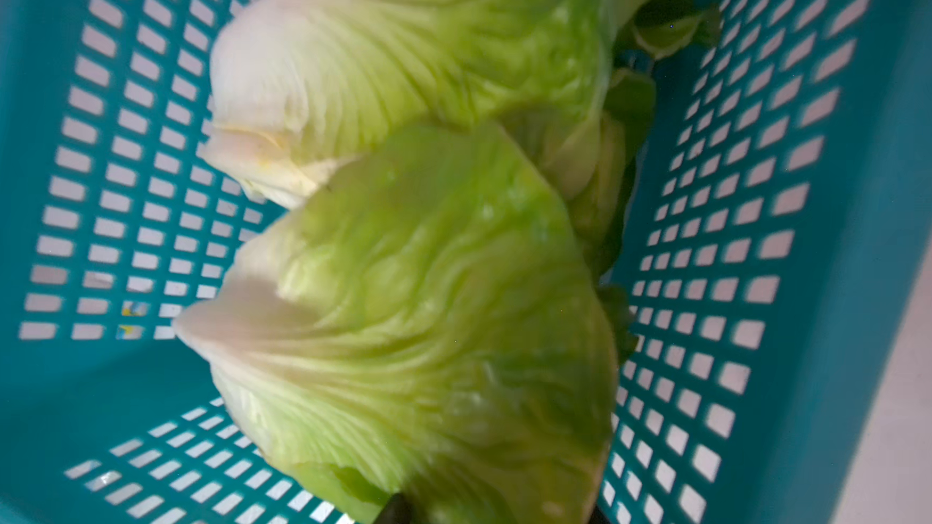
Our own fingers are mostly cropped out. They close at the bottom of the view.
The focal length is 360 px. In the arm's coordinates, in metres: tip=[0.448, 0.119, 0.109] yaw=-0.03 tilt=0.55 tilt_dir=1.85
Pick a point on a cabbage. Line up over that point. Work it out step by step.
Cabbage: at (468, 417)
Spot straight below the gripper: (490, 512)
Error right in the picture ~ -0.002 m
Error up in the picture ~ 0.027 m
Picture right, in the arm's axes = (cos(yaw), sin(yaw)) = (cos(-0.03), sin(-0.03)) = (1.000, -0.030)
Picture up, in the arm's axes = (-sin(yaw), cos(yaw)) = (0.030, 1.000)
Move = error right * picture right + error up * picture up = -0.002 * (1.000, -0.030) + 0.027 * (0.030, 1.000) = (-0.001, 0.027) m
New position = tip + move = (0.448, 0.119) + (-0.001, 0.027) = (0.447, 0.146) m
Distance to move = sqrt((-0.001)**2 + 0.027**2) = 0.027 m
Lined up before the move (within 0.02 m)? 0.027 >= 0.02, so no
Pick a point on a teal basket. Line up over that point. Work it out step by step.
Teal basket: at (109, 108)
Spot straight below the gripper: (490, 512)
Error right in the picture ~ -0.158 m
Error up in the picture ~ 0.127 m
Picture right, in the arm's axes = (cos(yaw), sin(yaw)) = (cos(-0.03), sin(-0.03)) = (1.000, -0.030)
Picture up, in the arm's axes = (-sin(yaw), cos(yaw)) = (0.030, 1.000)
Move = error right * picture right + error up * picture up = -0.158 * (1.000, -0.030) + 0.127 * (0.030, 1.000) = (-0.154, 0.132) m
New position = tip + move = (0.448, 0.119) + (-0.154, 0.132) = (0.294, 0.251) m
Distance to move = sqrt((-0.154)**2 + 0.132**2) = 0.203 m
Lined up before the move (within 0.02 m)? 0.203 >= 0.02, so no
